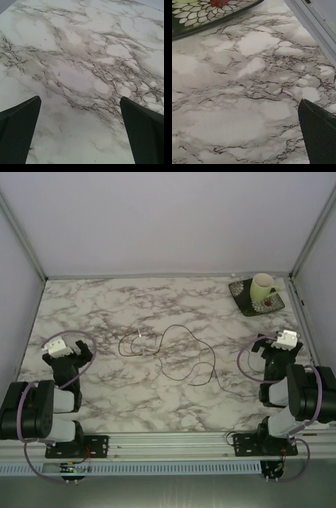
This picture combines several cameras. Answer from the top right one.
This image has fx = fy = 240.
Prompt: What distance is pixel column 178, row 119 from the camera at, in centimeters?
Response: 23.9 centimeters

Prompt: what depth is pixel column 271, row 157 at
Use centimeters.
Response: 22.4 centimeters

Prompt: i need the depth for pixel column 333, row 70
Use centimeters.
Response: 29.8 centimeters

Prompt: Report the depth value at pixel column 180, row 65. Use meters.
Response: 0.282 meters

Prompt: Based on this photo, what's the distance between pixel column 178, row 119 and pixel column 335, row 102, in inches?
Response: 6.7 inches

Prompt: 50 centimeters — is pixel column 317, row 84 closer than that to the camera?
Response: Yes

